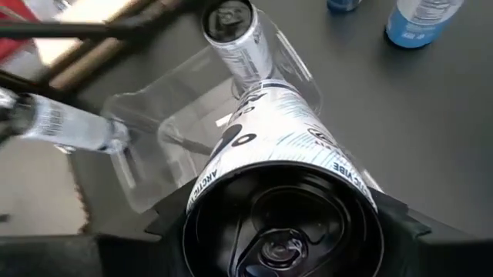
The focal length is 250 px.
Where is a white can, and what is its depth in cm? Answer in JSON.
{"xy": [47, 120], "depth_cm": 30.4}
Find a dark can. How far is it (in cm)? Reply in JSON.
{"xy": [283, 219], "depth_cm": 7.2}
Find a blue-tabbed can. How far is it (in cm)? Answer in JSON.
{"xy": [420, 16], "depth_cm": 28.0}
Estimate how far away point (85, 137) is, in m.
0.356
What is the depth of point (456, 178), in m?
0.312
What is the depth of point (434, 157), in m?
0.322
